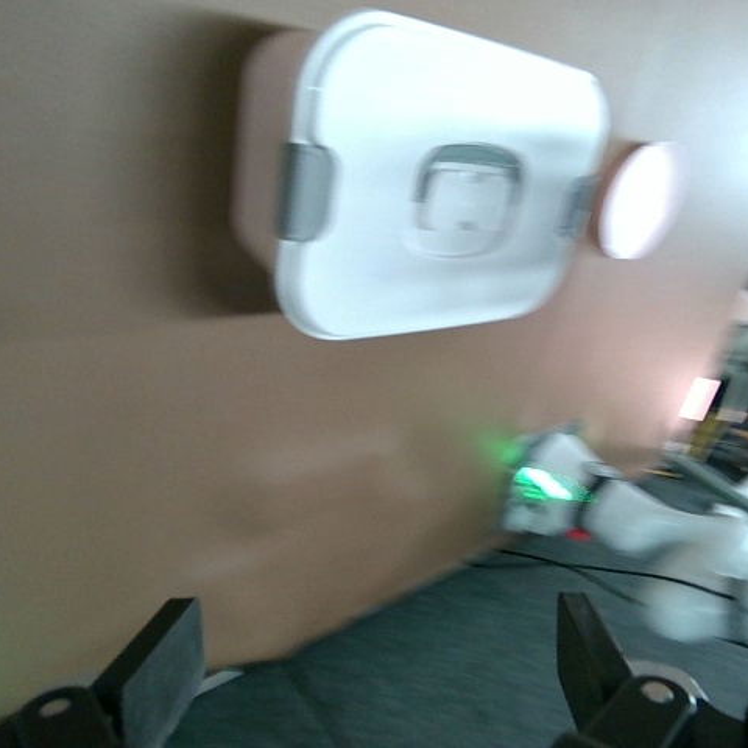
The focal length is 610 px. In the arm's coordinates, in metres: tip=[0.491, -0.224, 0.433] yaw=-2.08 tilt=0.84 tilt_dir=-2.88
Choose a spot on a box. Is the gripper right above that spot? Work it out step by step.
Box: pixel (384, 265)
Going straight down, the gripper lands at: (33, 189)
Gap right in the picture ≈ 0.204 m
Gap up in the picture ≈ -0.073 m
Picture right, in the arm's axes = (cos(yaw), sin(yaw)) = (cos(-2.08), sin(-2.08)) = (-0.487, -0.873)
Picture up, in the arm's axes = (-sin(yaw), cos(yaw)) = (0.873, -0.487)
Move = gap right × picture right + gap up × picture up = 0.204 × (-0.487, -0.873) + (-0.073) × (0.873, -0.487) = (-0.163, -0.143) m
Goal = tip + move = (0.491, -0.224) + (-0.163, -0.143) = (0.328, -0.367) m
Length of the move = √((-0.163)² + (-0.143)²) = 0.217 m
Lined up (within 0.02 m)? 0.217 ≥ 0.02, so no
